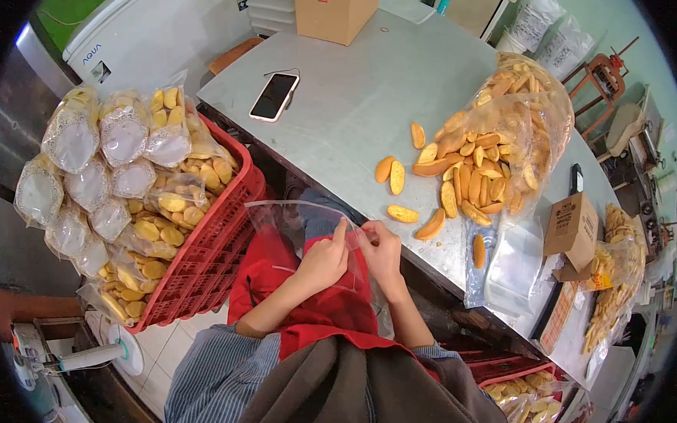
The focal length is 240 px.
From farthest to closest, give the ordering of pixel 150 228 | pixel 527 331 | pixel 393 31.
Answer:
pixel 393 31, pixel 527 331, pixel 150 228

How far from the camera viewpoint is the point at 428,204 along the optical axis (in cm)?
52.3

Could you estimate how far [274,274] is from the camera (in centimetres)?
53.5

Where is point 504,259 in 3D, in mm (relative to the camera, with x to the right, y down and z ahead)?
(437, 127, 498)

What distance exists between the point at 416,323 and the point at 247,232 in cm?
58.3

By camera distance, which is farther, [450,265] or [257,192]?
[257,192]

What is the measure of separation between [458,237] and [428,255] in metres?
0.10

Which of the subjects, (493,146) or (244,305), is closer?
(244,305)

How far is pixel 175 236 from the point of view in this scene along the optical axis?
17.70 inches

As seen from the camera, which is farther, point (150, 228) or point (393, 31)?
point (393, 31)

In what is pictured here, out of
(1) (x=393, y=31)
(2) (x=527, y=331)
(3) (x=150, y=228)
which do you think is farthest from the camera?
(1) (x=393, y=31)

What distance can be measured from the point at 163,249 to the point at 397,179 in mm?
554

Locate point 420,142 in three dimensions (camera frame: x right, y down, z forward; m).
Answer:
(0.209, -0.175, 0.554)

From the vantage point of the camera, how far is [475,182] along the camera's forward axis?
516 mm

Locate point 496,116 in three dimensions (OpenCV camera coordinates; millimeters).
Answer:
(451, -271, 519)

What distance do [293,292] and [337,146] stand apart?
361mm

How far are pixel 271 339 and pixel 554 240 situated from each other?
791 mm

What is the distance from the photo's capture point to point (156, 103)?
14.25 inches

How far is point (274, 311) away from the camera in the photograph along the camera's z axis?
1.074 ft

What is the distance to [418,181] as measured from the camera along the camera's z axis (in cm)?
53.4

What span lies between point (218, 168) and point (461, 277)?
602mm

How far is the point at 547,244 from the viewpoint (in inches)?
20.28

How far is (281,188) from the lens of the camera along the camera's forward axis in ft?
3.23
